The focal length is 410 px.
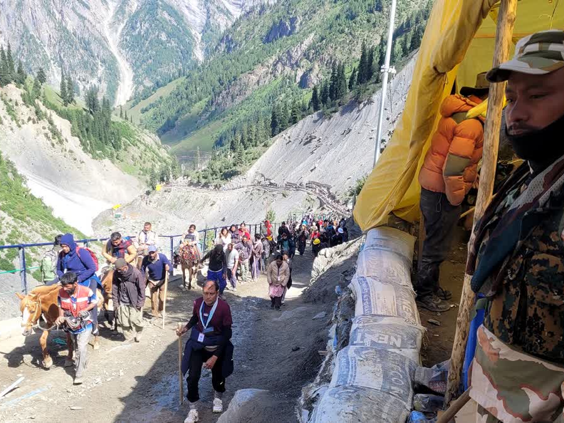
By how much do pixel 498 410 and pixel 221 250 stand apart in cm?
906

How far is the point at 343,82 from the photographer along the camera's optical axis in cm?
7562

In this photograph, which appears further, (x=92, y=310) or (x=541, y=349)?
(x=92, y=310)

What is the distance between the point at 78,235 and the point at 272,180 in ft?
87.3

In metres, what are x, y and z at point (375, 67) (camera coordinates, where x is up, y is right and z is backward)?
(26.03, 16.83, -74.30)

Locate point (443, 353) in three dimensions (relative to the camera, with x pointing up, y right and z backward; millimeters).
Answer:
(-1332, 1524, -3858)

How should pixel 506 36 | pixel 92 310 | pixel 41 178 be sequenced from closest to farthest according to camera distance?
pixel 506 36, pixel 92 310, pixel 41 178

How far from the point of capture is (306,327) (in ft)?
28.2

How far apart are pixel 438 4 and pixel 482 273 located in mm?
4589

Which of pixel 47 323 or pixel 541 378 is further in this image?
pixel 47 323

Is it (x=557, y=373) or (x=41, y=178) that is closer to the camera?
(x=557, y=373)

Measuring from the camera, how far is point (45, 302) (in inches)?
251

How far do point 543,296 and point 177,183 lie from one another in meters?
76.3

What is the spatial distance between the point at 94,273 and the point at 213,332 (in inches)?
126

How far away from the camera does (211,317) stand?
5.19 m

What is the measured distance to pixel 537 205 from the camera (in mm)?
1314

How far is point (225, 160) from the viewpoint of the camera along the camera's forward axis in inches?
3081

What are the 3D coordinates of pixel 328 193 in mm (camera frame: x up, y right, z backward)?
(2051, 5295, -46594)

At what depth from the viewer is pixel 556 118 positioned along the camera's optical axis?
1.34 metres

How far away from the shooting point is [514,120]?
1.41 m

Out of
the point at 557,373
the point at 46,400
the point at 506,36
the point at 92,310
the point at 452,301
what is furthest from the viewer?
the point at 92,310

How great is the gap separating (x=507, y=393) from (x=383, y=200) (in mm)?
4606

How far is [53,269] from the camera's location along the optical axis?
8.24 m
